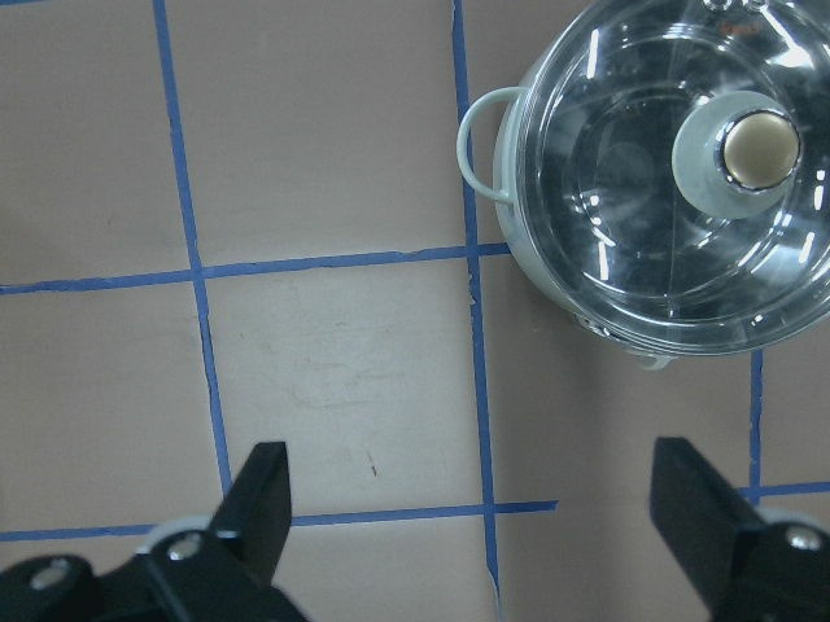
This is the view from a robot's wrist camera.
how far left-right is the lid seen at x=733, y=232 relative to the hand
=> 8.3 in right.
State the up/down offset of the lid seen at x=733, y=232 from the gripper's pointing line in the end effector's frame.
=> 1.3 in up.
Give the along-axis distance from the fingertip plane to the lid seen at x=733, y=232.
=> 12.2 in.
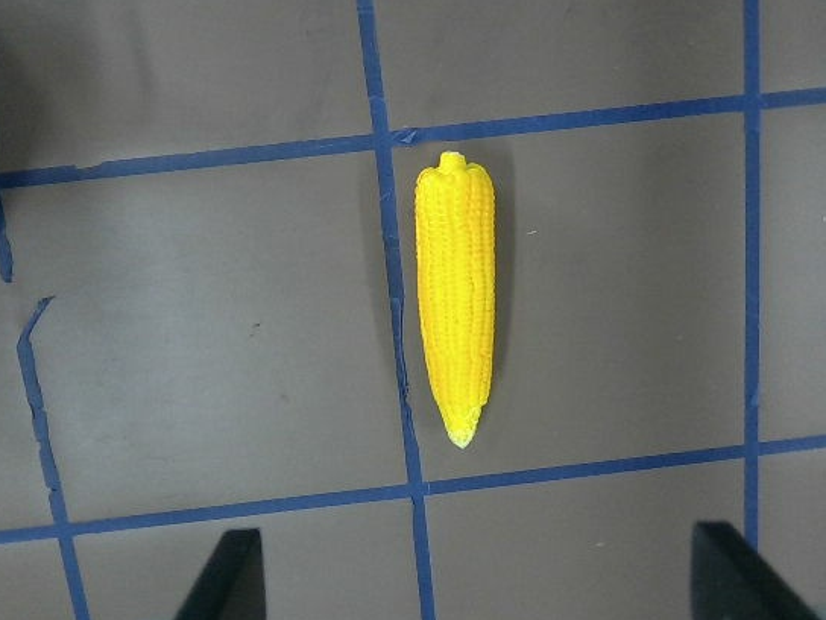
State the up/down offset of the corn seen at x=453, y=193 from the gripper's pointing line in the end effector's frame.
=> 3.4 in up.
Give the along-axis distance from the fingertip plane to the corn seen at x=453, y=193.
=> 10.1 in.
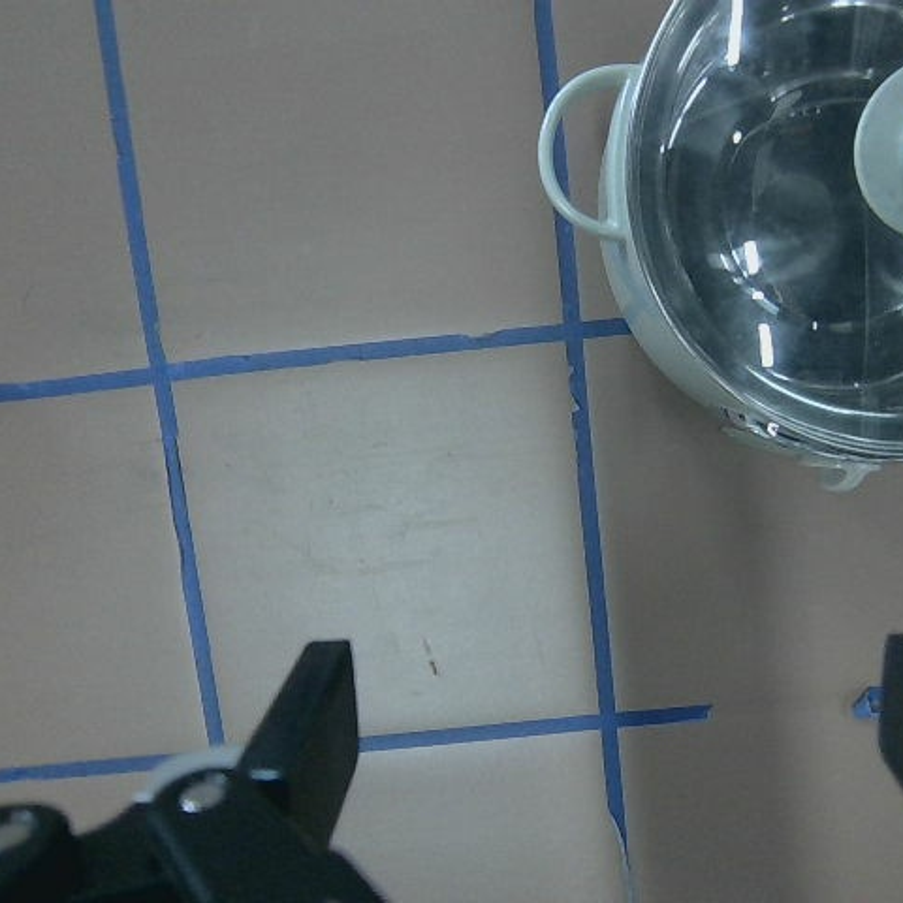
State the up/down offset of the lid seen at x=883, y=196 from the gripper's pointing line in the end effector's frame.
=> 3.8 in up.
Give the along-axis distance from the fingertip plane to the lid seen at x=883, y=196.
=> 7.7 in.
